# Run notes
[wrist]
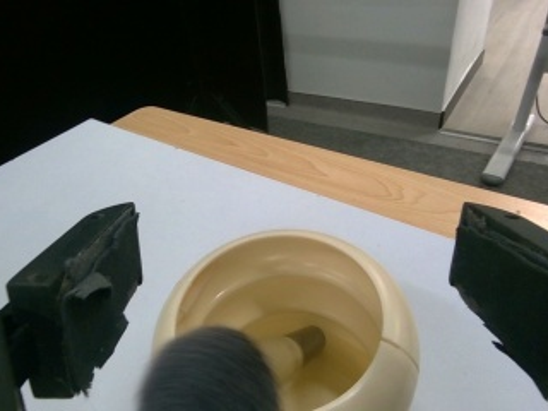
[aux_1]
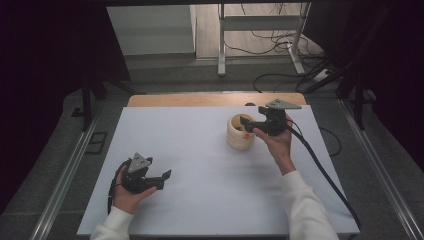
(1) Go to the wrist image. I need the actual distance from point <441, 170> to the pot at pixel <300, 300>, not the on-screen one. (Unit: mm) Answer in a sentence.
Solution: The segment joining point <441, 170> and the pot at pixel <300, 300> has a length of 1396 millimetres.
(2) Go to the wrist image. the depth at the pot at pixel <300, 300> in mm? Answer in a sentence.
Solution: The pot at pixel <300, 300> has a depth from the camera of 194 millimetres.
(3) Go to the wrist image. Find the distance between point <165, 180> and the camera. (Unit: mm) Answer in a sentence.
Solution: The camera sees point <165, 180> at a depth of 399 millimetres.
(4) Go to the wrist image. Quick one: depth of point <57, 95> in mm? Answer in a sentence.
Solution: From the look of it, point <57, 95> is 927 millimetres from the camera.
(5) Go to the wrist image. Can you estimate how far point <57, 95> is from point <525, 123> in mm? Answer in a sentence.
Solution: A straight line from point <525, 123> to point <57, 95> would be 1579 millimetres long.
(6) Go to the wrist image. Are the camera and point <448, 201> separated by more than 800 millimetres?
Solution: Nope.
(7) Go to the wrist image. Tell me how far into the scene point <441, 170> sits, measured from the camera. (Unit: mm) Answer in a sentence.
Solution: Looking through the camera, point <441, 170> is about 1432 millimetres away.
